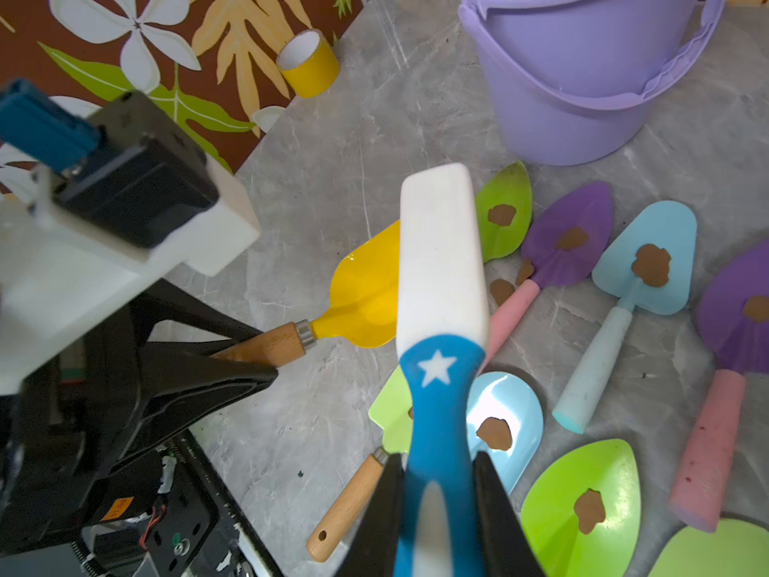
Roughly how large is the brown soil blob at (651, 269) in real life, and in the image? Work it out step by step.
Real size: about 3.1 cm
Edges: (646, 283), (659, 248)
Size in the image = sqrt((659 - 646)^2 + (283 - 248)^2) = 37 px
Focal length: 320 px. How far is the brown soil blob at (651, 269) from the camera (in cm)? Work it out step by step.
Distance = focal length * real size / size in the image = 320 * 3.1 / 37 = 26.8 cm
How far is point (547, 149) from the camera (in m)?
0.329
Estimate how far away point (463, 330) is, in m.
0.109
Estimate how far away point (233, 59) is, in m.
0.523
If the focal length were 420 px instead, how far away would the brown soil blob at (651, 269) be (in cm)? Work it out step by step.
Distance = focal length * real size / size in the image = 420 * 3.1 / 37 = 35.2 cm
